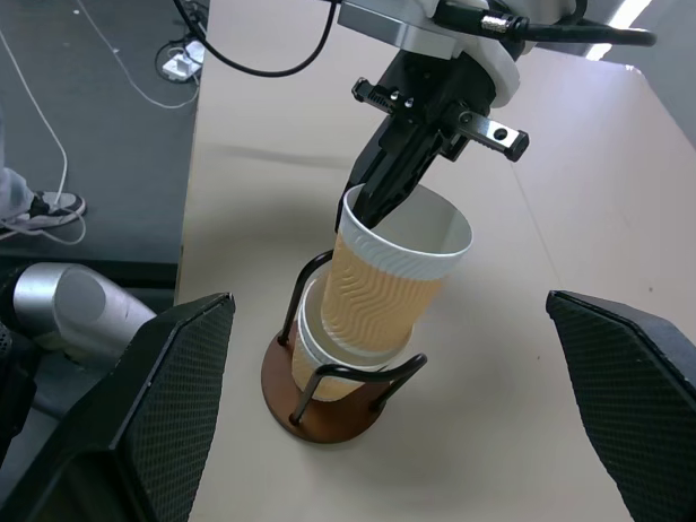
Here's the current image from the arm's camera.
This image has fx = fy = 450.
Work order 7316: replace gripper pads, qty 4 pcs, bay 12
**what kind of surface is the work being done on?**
It's a plain, light-coloured tabletop.

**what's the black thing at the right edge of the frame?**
It's a black gripper finger with a textured pad.

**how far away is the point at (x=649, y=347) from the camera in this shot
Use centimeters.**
7.1 cm

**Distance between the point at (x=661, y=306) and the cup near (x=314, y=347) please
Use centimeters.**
42.1 cm

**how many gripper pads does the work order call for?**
The work order calls for 4 pcs.

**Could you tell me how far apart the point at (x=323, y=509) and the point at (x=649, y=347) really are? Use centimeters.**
28.0 cm

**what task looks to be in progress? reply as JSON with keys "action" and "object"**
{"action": "stacking or unstacking", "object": "paper cups"}

